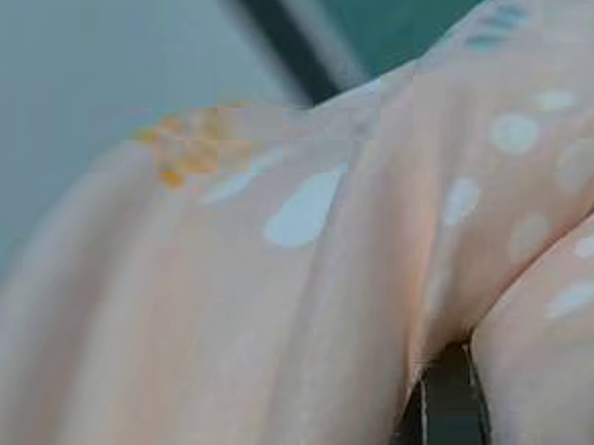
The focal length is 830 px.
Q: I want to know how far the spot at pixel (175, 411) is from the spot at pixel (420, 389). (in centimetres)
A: 4.1
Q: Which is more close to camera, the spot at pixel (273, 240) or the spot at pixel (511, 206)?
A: spot at pixel (511, 206)
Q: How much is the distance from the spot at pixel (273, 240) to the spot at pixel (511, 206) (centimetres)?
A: 4.0
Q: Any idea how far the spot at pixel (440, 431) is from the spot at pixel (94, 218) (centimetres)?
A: 9.5
